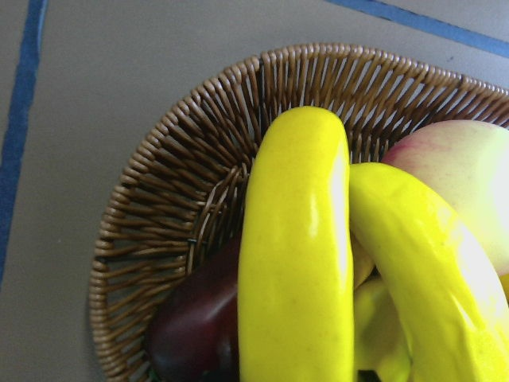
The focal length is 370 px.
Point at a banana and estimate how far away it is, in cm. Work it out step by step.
Pixel: (439, 274)
Edge pixels: (388, 288), (483, 252)
Span in the image = sqrt((483 - 388)^2 + (288 - 252)^2) = 102 px
Real span ≈ 3.9 cm
Distance from the camera = focal length * real span / span in the image = 370 * 3.9 / 102 = 14.1 cm
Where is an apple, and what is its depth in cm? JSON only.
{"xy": [458, 157], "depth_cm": 16.2}
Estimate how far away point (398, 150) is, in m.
0.19
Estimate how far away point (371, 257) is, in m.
0.16
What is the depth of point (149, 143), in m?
0.16
